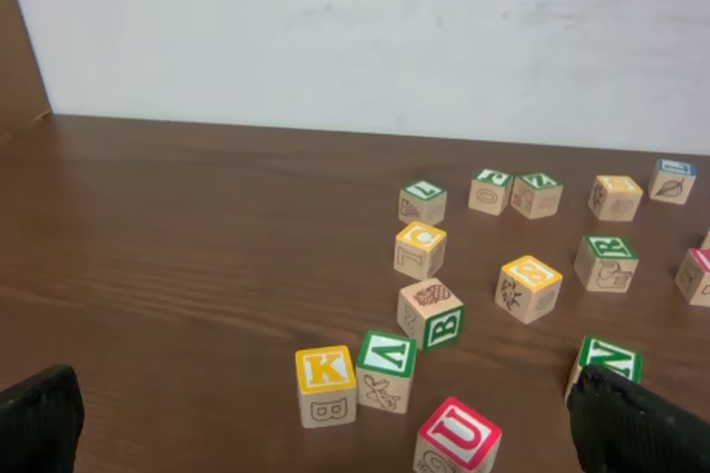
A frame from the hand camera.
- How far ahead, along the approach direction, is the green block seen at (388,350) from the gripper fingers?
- The green block seen at (388,350): 5.9 inches.
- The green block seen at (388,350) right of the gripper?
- Yes
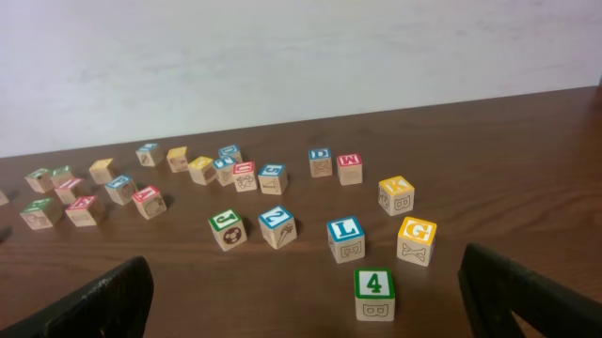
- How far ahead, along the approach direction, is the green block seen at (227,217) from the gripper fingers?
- The green block seen at (227,217): 8.5 inches.
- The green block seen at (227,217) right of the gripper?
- No
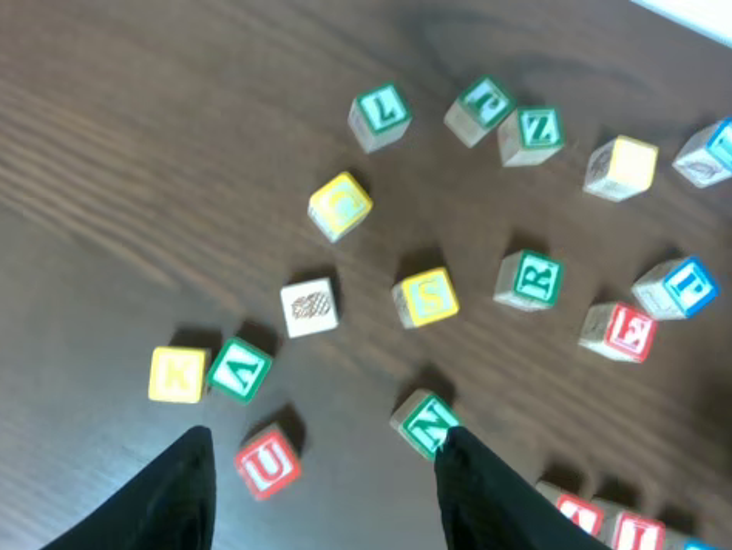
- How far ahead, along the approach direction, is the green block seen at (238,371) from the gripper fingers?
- The green block seen at (238,371): 6.9 inches.
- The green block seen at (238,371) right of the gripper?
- No
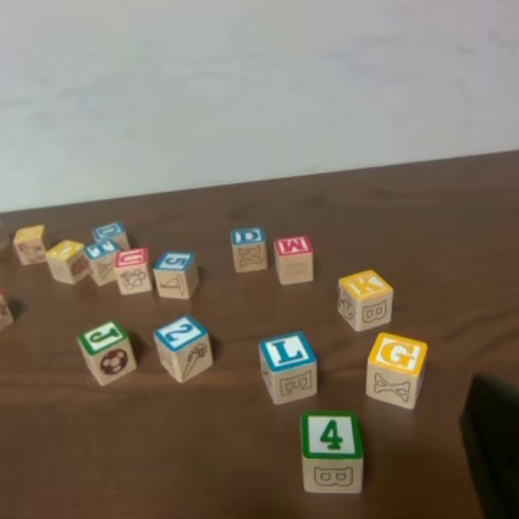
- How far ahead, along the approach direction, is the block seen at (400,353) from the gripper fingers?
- The block seen at (400,353): 6.5 inches.
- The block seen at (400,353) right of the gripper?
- Yes
